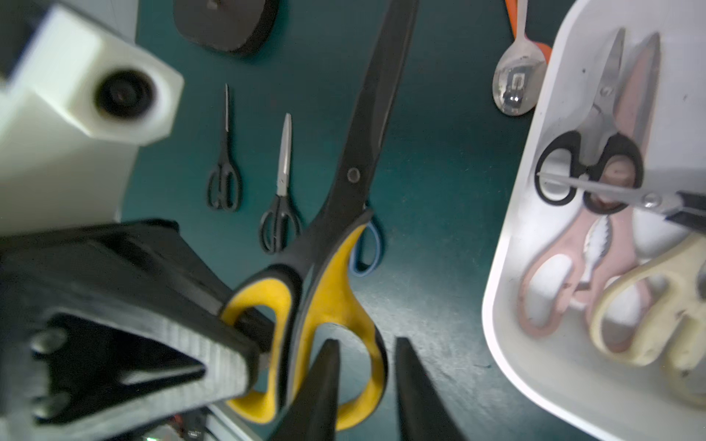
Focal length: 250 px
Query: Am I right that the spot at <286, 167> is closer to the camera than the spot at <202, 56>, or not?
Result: Yes
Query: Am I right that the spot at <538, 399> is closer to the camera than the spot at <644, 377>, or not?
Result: Yes
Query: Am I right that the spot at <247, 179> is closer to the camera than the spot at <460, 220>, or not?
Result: No
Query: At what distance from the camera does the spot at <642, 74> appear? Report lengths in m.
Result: 0.169 metres
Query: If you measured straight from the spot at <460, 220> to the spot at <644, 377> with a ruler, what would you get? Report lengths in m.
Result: 0.154 metres
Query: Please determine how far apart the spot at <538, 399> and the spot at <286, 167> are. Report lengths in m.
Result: 0.305 metres
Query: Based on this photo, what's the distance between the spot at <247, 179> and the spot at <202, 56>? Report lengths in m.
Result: 0.224 metres
